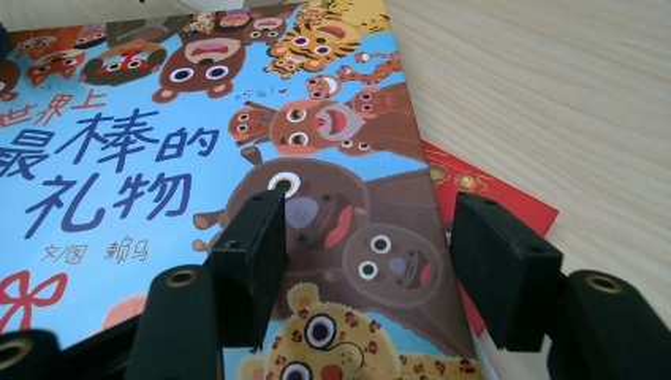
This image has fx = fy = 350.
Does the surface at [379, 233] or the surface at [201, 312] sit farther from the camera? the surface at [379, 233]
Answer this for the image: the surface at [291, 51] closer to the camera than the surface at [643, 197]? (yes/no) no
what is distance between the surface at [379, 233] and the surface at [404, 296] 0.018 m
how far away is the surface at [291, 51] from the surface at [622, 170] 0.165 m
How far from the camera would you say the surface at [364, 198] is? 0.103 m
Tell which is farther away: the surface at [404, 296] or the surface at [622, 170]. the surface at [622, 170]
